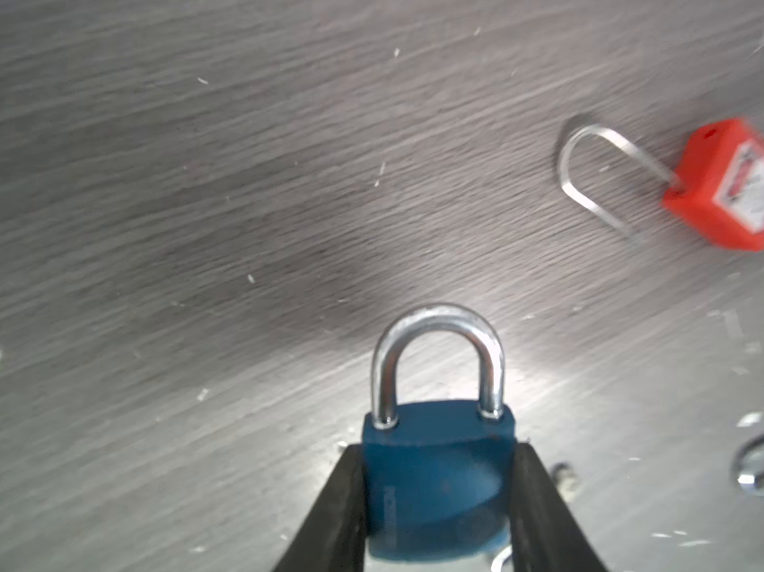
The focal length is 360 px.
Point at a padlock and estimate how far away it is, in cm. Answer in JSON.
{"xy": [438, 447], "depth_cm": 8.1}
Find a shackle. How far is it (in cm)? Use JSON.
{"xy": [438, 317], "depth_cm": 8.2}
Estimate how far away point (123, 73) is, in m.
0.113
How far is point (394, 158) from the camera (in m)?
0.137
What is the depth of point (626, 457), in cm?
18.3
